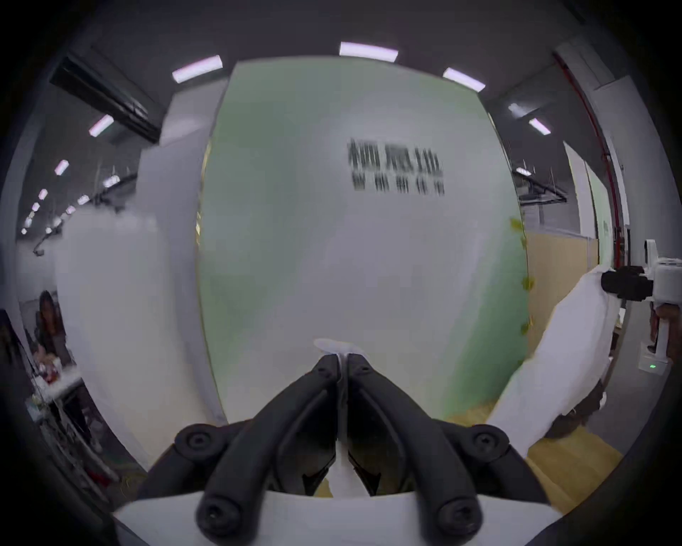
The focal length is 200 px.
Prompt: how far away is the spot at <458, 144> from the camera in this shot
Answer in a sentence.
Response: The spot at <458, 144> is at a depth of 57.8 cm.

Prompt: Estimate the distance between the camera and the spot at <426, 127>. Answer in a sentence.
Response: The spot at <426, 127> sits 55.9 cm from the camera.

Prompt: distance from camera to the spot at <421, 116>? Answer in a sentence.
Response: The spot at <421, 116> sits 55.9 cm from the camera.

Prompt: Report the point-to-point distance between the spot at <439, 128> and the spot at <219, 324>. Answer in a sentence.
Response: Taking depth into account, the spot at <439, 128> and the spot at <219, 324> are 97.0 cm apart.

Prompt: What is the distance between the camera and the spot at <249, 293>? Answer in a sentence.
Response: The spot at <249, 293> sits 47.4 cm from the camera.

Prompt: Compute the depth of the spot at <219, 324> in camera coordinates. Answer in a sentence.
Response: The camera sees the spot at <219, 324> at a depth of 45.9 cm.

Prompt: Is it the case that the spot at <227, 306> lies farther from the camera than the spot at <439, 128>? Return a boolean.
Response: false

